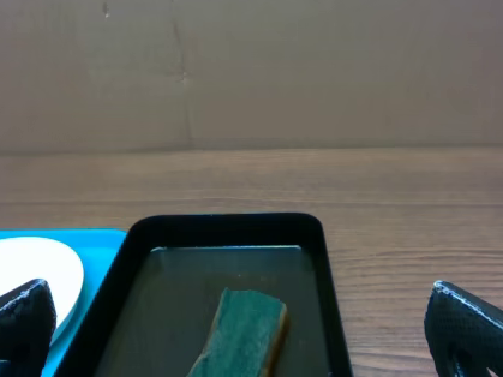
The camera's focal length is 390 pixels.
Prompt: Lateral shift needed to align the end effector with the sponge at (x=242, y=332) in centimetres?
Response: Right 0.2 centimeters.

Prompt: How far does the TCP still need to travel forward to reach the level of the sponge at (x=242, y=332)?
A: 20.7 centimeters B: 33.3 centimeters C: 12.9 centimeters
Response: C: 12.9 centimeters

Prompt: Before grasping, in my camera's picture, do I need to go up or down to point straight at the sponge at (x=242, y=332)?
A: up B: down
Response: B: down

